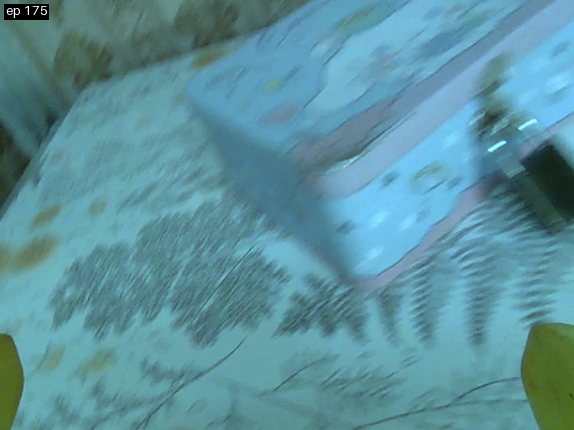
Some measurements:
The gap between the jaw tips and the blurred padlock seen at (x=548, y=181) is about 167 mm.
